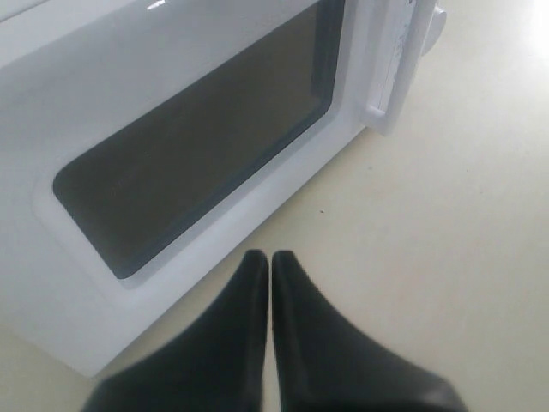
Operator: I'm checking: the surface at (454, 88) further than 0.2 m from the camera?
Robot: yes
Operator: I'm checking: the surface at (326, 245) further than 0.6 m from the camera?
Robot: no
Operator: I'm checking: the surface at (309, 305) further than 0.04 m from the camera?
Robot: yes
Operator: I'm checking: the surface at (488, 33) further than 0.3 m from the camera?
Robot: yes
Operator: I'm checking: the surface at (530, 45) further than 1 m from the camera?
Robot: no
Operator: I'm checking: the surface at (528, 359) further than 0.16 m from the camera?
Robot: yes
